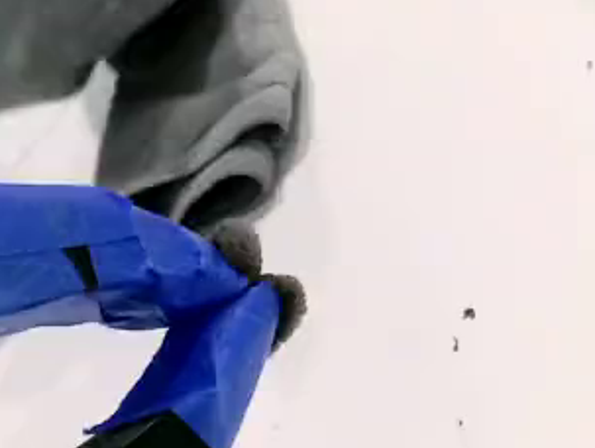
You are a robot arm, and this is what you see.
The surface at x=393, y=327 lies at a distance from the surface at x=466, y=321 of about 0.9 in.
In the comparison between the surface at x=307, y=36 and the surface at x=478, y=433, the closer to the camera is the surface at x=478, y=433.
The 3D distance between the surface at x=311, y=429 and the surface at x=478, y=433 comes to 2.0 in.
The distance from the camera to the surface at x=311, y=429 comes out to 9.2 in.
